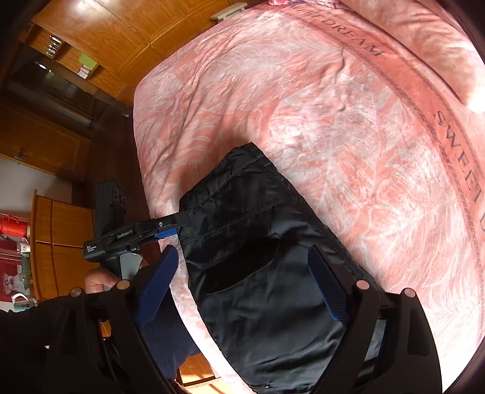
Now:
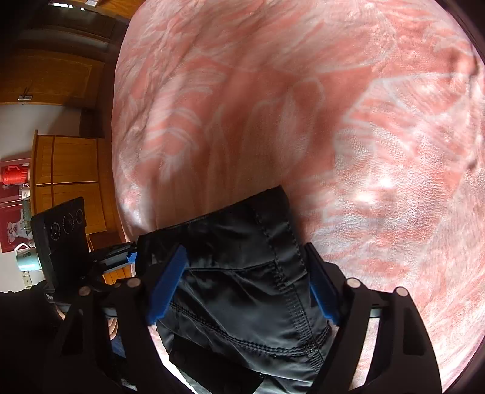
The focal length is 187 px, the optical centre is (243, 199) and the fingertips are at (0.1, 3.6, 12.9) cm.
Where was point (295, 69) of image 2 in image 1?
[249, 108]
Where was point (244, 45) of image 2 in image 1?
[226, 103]
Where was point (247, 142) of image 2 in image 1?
[235, 140]
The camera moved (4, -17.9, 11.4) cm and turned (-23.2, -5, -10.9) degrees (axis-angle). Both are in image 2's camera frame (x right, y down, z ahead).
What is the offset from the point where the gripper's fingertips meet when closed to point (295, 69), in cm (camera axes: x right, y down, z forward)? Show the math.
In image 1: (249, 108)
Lens distortion: large, but it mostly cancels out here
Corrected for the turn = (249, 108) rotated by (23.2, 5, 10.9) degrees = (304, -13)
Disparity in y = -13 - 69 = -82 px
Pixels from centre = -13 - 199 = -212 px
Depth = (focal length · move down - pixels from centre · move ahead) / disparity = (187 · (-17.9) - (-212) · 11.4) / (-82) = (-3347.3 - (-2416.8)) / (-82) = -930.5 / (-82) = 11.3 cm
Right of the camera ≈ 3.9 cm
Down from the camera ≈ -9.9 cm
Offset = (right, down, depth) - fingertips = (3.9, -9.9, 11.3) - (0.1, 3.6, 12.9) = (3.8, -13.5, -1.6) cm
Between the fingers? no
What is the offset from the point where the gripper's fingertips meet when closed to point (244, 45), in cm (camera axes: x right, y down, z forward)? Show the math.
In image 1: (226, 103)
Lens distortion: too large to triangulate
Depth ≈ 13.0 cm
Right of the camera ≈ 0.1 cm
Down from the camera ≈ -14.5 cm
Offset = (right, down, depth) - fingertips = (0.1, -14.5, 13.0) - (0.1, 3.6, 12.9) = (0.0, -18.1, 0.1) cm
Between the fingers? no
